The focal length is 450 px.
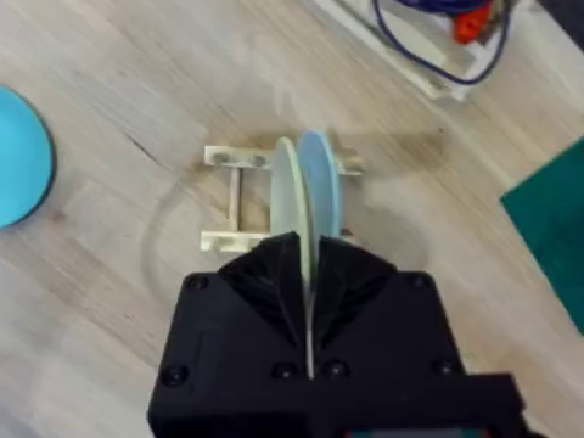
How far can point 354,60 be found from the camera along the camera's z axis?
36.2 centimetres

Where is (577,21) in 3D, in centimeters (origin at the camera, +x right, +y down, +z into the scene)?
(85.4, -59.3, 129.6)

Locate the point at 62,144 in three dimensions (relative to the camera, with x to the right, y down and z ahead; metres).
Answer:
(-0.177, -0.058, 0.348)

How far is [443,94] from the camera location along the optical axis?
1.182 feet

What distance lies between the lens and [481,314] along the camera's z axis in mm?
404

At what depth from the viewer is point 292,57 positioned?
357 mm

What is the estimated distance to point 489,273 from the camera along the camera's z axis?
0.399 meters

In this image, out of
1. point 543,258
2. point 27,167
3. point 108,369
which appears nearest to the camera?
point 27,167

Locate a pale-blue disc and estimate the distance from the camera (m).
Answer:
(324,183), 0.269 m

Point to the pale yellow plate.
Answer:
(288, 194)

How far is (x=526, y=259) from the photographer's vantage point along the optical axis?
401 millimetres

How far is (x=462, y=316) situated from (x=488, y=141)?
15.9 centimetres

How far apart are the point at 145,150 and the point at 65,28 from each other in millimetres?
106

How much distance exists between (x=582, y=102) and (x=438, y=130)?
0.446 feet

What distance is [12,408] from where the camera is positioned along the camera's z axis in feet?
1.221

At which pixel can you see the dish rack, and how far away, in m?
(234,195), 0.355 m

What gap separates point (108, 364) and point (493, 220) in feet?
1.157

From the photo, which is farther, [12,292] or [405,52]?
[12,292]

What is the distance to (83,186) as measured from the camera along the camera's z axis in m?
0.354

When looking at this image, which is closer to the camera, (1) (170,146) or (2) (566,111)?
(1) (170,146)
